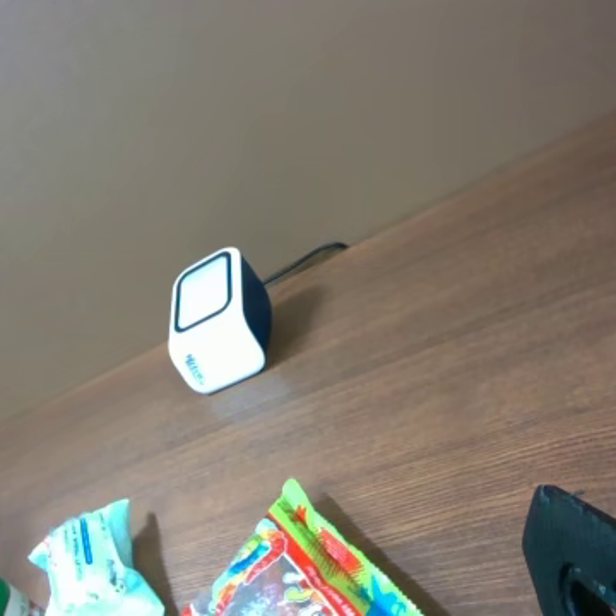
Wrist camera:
side-to-side offset of the candy bag at 300,574 from fingertips
[inches] Return JSON. Use signs: + is left.

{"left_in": -0.8}

Looking at the wrist camera feed, what's the up/down separation between the candy bag at 300,574 and the gripper's pointing line? [inches] Return JSON. Positive means down.

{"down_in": 6.5}

Along the approach axis only, how far from the fingertips to the candy bag at 300,574? [inches] Return JSON.

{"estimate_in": 4.9}

